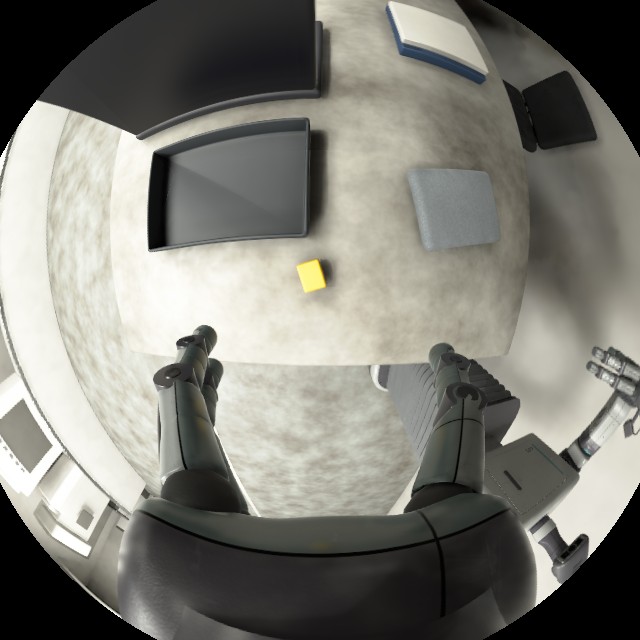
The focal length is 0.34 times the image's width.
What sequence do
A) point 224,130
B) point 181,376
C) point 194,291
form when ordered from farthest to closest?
point 194,291 > point 224,130 > point 181,376

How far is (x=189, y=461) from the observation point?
34mm

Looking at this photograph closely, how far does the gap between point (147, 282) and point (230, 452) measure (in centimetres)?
209.0

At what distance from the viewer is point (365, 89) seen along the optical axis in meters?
0.252

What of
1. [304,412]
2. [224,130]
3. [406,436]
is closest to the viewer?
[224,130]

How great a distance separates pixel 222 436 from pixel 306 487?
1200mm

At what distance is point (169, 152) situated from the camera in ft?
0.882

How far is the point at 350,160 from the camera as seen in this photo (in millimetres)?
315

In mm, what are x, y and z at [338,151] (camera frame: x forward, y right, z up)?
(309, 34, 306)

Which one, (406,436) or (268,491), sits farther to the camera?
(268,491)

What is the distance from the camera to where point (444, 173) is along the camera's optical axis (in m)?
0.290

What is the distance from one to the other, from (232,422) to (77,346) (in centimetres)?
232.0

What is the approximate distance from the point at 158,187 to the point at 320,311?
435mm

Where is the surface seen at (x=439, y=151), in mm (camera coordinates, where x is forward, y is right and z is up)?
(297, 243, 342)

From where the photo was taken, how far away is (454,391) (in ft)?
0.242

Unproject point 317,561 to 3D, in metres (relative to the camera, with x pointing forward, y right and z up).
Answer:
(0.015, 0.000, -0.031)

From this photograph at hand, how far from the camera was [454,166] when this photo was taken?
306 millimetres

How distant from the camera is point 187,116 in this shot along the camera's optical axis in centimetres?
24.3

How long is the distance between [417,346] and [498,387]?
1.485 feet

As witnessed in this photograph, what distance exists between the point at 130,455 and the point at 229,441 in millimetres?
2613

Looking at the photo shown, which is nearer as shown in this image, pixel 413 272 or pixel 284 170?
pixel 284 170

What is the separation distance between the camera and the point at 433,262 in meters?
0.377

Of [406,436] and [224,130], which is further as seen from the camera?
[406,436]
